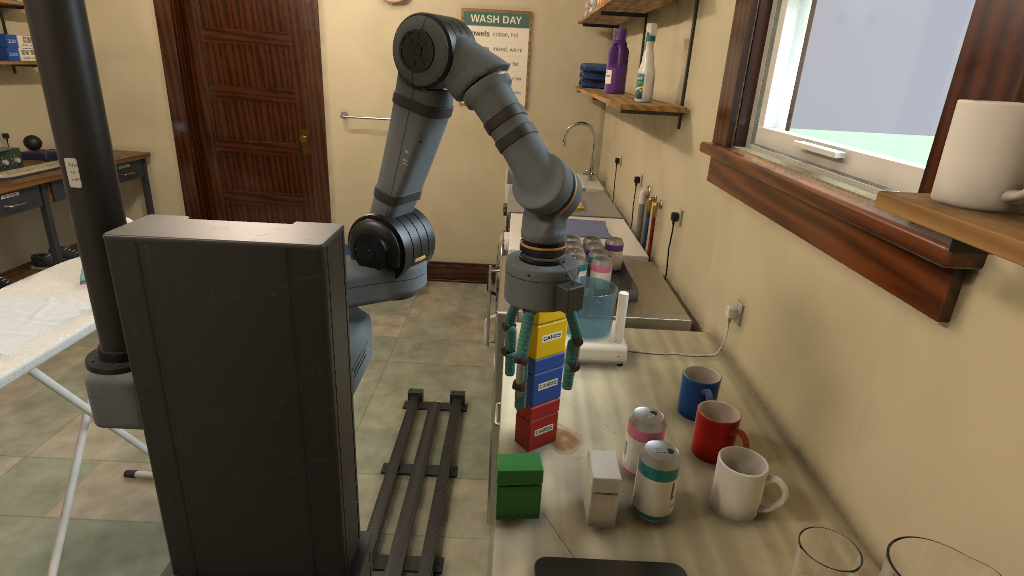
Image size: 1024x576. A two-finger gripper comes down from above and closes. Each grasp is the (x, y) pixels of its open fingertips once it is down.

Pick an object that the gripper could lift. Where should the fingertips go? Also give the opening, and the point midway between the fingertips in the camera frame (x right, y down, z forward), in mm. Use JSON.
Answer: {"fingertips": [[490, 482], [546, 481]], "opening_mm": 88, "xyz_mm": [11, 308, 926]}

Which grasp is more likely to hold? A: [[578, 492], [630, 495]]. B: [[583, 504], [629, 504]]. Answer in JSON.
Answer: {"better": "A", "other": "misses"}

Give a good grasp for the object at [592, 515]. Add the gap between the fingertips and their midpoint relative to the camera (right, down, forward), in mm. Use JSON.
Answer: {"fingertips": [[579, 477], [623, 482]], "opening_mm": 70, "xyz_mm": [144, 309, 940]}

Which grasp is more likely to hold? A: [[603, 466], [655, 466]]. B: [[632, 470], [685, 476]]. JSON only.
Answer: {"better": "B", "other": "finger_hits_object"}

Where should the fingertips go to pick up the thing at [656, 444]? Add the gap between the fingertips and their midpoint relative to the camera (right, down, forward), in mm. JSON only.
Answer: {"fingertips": [[631, 461], [685, 474]], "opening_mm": 85, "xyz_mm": [235, 289, 939]}

